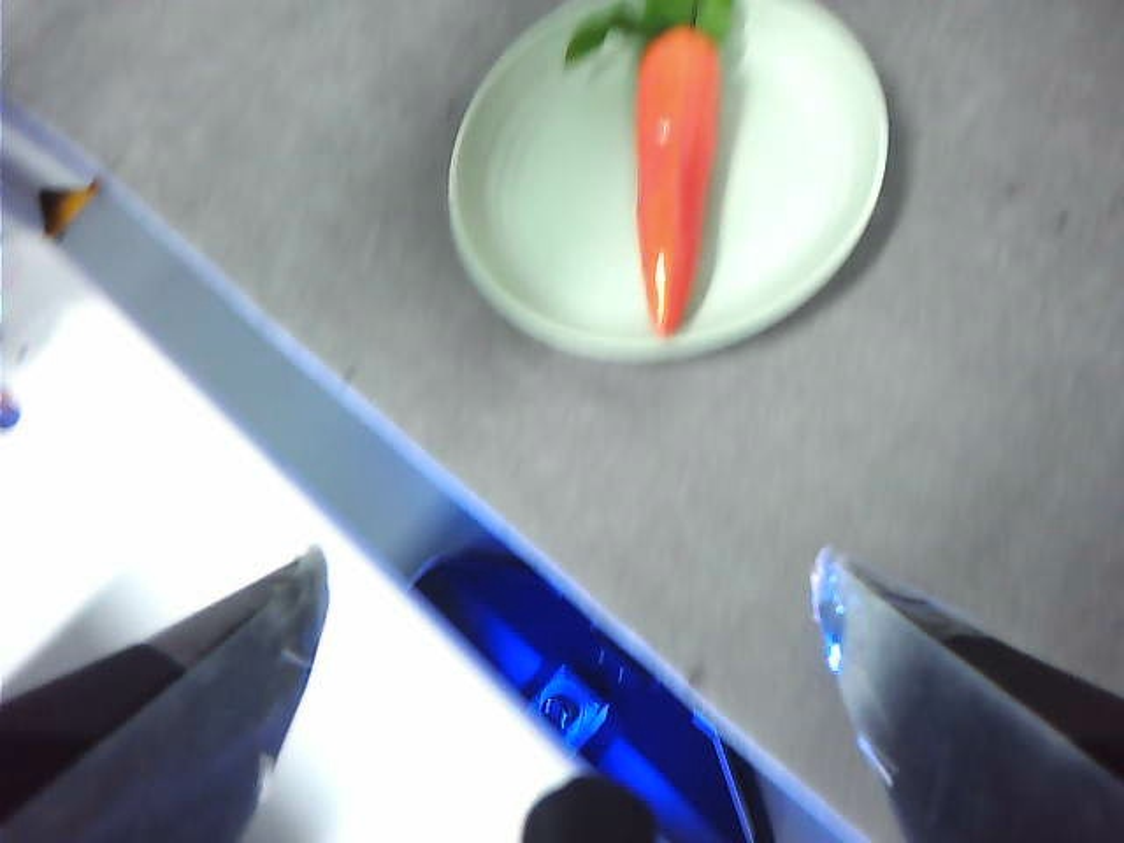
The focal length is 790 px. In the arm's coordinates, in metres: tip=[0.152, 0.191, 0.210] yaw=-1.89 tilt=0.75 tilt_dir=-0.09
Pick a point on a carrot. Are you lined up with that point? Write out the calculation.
Carrot: at (677, 165)
Where the gripper would land if lowered vertically: (670, 656)
Offset right in the picture ≈ 0.011 m
Offset up in the picture ≈ 0.202 m
Picture right, in the arm's axes = (cos(yaw), sin(yaw)) = (cos(-1.89), sin(-1.89)) = (-0.314, -0.949)
Picture up, in the arm's axes = (-sin(yaw), cos(yaw)) = (0.949, -0.314)
Move = offset right × picture right + offset up × picture up = 0.011 × (-0.314, -0.949) + 0.202 × (0.949, -0.314) = (0.188, -0.074) m
Goal = tip + move = (0.152, 0.191) + (0.188, -0.074) = (0.340, 0.117) m
Distance to move = √(0.188² + (-0.074)²) = 0.202 m
Lined up (within 0.02 m)? 0.202 ≥ 0.02, so no
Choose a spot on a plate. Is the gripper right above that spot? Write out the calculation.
Plate: at (527, 195)
Where the gripper would land if lowered vertically: (670, 656)
Offset right in the picture ≈ -0.065 m
Offset up in the picture ≈ 0.221 m
Picture right, in the arm's axes = (cos(yaw), sin(yaw)) = (cos(-1.89), sin(-1.89)) = (-0.314, -0.949)
Picture up, in the arm's axes = (-sin(yaw), cos(yaw)) = (0.949, -0.314)
Move = offset right × picture right + offset up × picture up = -0.065 × (-0.314, -0.949) + 0.221 × (0.949, -0.314) = (0.230, -0.008) m
Goal = tip + move = (0.152, 0.191) + (0.230, -0.008) = (0.382, 0.183) m
Distance to move = √(0.230² + (-0.008)²) = 0.230 m
Lined up (within 0.02 m)? 0.230 ≥ 0.02, so no
